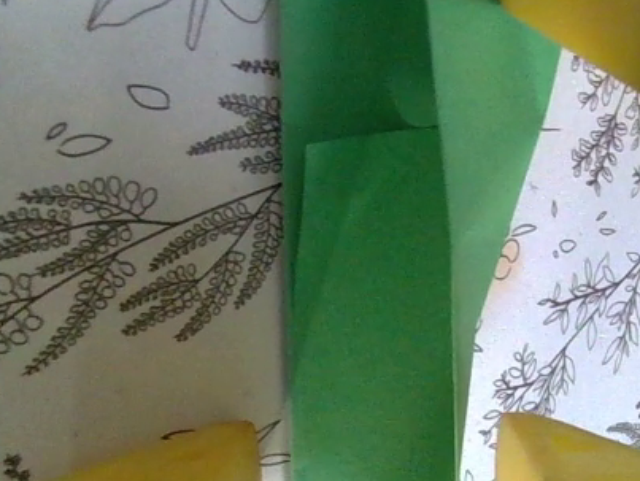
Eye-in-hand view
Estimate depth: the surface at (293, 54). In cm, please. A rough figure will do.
Maybe 9 cm.
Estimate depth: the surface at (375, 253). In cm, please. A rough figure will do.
Maybe 10 cm.
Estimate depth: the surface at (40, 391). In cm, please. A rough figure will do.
Maybe 8 cm.
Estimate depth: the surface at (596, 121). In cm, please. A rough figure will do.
Maybe 13 cm.
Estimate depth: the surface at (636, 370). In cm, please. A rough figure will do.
Maybe 15 cm.
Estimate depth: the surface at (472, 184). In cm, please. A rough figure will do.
Maybe 10 cm.
